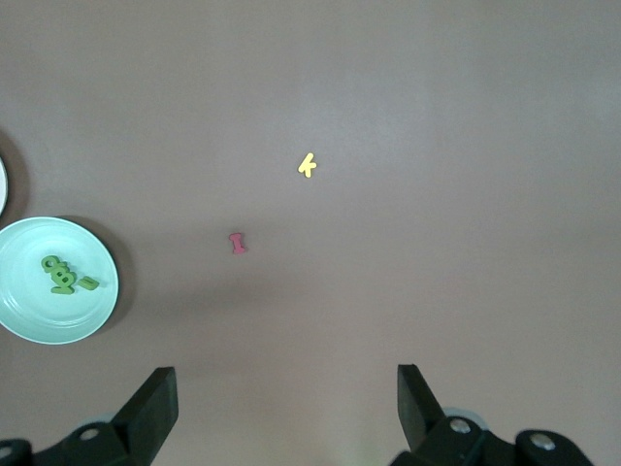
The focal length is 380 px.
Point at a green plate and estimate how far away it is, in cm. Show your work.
Pixel: (37, 315)
Edges: (59, 218), (59, 344)
Size in pixels = 344 - 218 = 126 px
Physical size ≈ 19.7 cm
Distance from the camera = focal length × physical size / size in pixels = 380 × 19.7 / 126 = 59.4 cm
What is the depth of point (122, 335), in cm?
60.8
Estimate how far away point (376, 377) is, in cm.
65.1
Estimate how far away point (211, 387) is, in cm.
63.4
